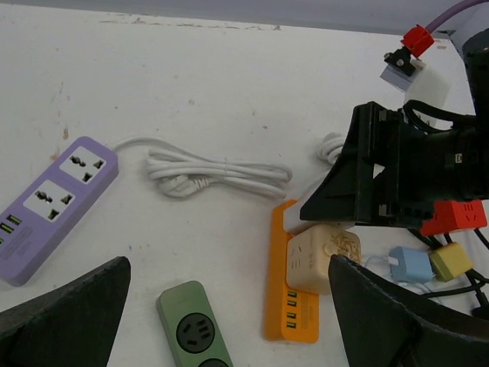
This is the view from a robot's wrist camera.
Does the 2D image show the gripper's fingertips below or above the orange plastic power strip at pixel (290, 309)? In the 2D image, the gripper's fingertips are above the orange plastic power strip at pixel (290, 309).
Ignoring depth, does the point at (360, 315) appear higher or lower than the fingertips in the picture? The point at (360, 315) is lower in the picture.
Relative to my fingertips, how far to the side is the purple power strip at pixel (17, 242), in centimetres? Something like 19.9 centimetres to the left.
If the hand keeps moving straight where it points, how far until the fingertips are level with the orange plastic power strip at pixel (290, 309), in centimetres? Roughly 7.2 centimetres.
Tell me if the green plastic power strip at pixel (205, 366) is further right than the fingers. no
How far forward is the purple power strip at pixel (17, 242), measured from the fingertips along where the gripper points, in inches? Around 3.8 inches to go.
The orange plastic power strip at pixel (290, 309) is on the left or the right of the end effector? Looks like right.
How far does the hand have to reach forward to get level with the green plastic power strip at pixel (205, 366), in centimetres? That'd be 1.5 centimetres.
